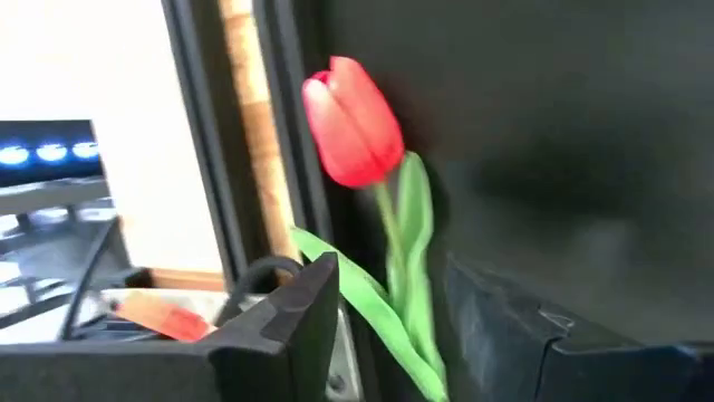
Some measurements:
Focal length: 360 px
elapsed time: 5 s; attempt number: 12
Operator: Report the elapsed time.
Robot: The elapsed time is 5 s.
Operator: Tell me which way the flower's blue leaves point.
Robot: The flower's leaves are green, not blue, and they point upward from the lower part of the stem.
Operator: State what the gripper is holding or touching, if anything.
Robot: The gripper's jaws are open and don't appear to be holding anything, though a flower is between them.
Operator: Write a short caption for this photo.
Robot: Artificial-looking flower near a robot gripper
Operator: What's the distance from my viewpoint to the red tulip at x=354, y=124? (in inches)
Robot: ~5 inches
